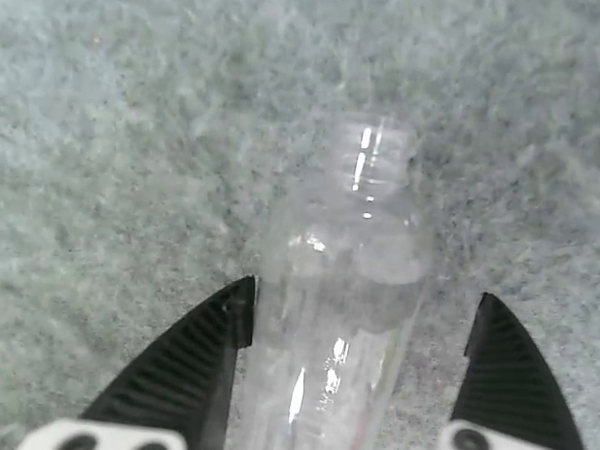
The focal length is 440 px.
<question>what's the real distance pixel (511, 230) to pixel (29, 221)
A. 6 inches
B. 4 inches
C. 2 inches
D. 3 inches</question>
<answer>A</answer>
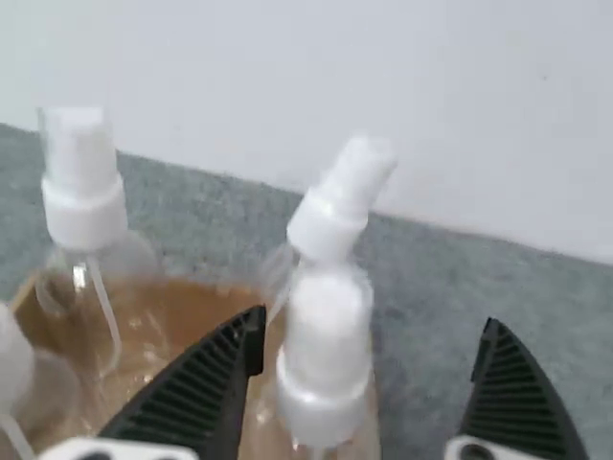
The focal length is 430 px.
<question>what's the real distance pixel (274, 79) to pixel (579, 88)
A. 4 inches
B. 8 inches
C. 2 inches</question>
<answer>B</answer>
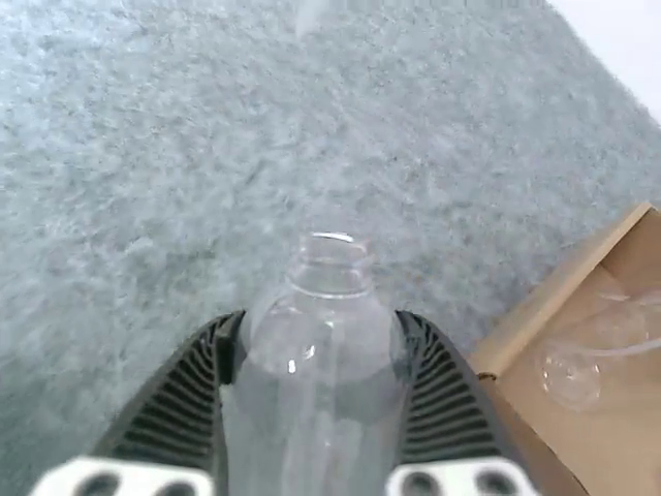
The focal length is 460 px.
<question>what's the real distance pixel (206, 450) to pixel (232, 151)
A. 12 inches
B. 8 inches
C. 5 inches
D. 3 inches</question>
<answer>B</answer>
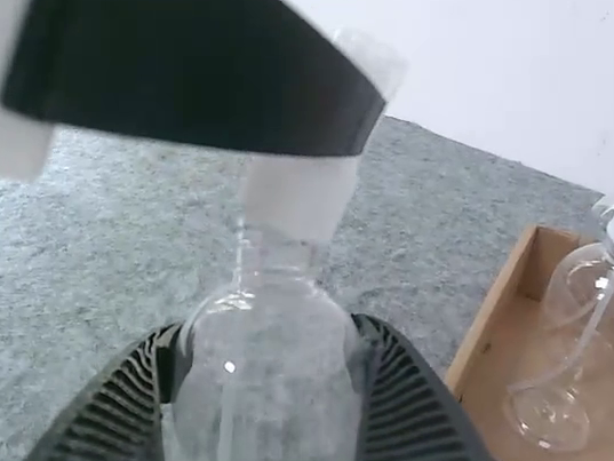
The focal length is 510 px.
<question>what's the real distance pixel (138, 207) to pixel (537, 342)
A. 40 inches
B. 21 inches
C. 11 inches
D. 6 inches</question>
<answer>C</answer>
